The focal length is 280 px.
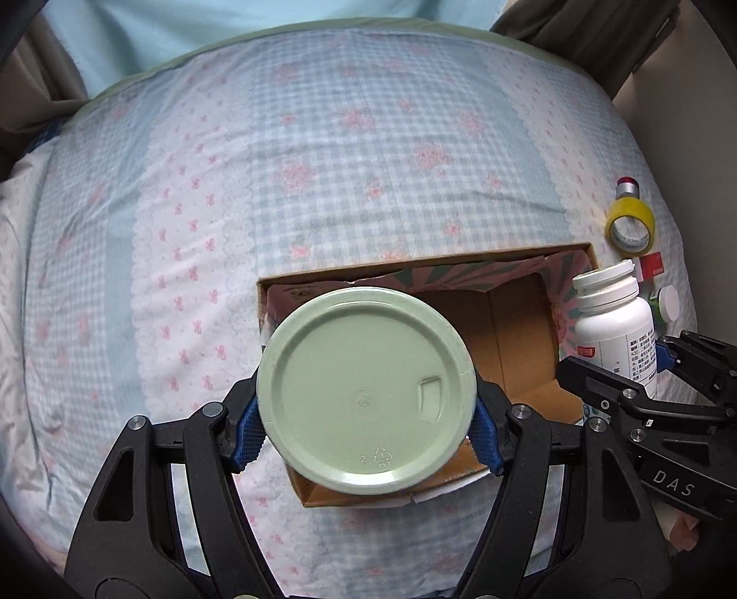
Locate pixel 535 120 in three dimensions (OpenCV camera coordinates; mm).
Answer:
(290, -281, 371)

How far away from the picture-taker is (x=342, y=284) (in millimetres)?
208

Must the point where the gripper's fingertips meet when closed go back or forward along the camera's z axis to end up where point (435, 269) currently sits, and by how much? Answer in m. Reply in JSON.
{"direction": "forward", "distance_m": 0.084}

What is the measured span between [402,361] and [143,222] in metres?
0.376

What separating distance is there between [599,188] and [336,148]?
45.4 cm

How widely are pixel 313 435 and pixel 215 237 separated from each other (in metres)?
0.278

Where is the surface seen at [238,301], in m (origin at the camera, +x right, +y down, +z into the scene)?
(-0.135, 0.020, 0.273)

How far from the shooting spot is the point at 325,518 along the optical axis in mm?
230

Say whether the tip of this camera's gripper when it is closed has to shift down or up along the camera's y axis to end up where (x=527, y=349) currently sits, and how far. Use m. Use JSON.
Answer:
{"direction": "down", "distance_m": 0.043}

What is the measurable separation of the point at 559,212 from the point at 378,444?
0.409 metres

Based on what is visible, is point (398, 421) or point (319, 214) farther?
point (319, 214)

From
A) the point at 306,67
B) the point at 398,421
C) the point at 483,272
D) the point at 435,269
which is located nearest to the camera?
the point at 398,421

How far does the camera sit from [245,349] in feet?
0.866

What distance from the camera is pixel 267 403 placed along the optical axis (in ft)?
0.247

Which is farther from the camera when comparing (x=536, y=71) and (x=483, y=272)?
(x=536, y=71)

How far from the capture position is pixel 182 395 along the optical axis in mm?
245

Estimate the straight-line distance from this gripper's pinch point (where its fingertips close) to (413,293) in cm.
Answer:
16.2

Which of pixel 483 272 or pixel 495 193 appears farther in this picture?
pixel 495 193

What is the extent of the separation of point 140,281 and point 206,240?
0.350ft

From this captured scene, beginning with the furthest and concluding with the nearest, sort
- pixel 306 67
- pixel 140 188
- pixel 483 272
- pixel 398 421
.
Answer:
pixel 306 67, pixel 140 188, pixel 483 272, pixel 398 421

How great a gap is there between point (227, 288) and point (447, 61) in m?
0.502

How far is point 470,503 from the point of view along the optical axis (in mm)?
243

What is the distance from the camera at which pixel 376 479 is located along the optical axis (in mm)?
69

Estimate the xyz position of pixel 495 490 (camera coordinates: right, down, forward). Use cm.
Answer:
(15.4, 25.2, 24.9)

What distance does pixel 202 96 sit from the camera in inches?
12.72

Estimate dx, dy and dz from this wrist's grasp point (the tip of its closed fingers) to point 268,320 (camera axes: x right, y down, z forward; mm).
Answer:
(-68, -9, 54)

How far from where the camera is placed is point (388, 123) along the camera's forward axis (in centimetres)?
33.4
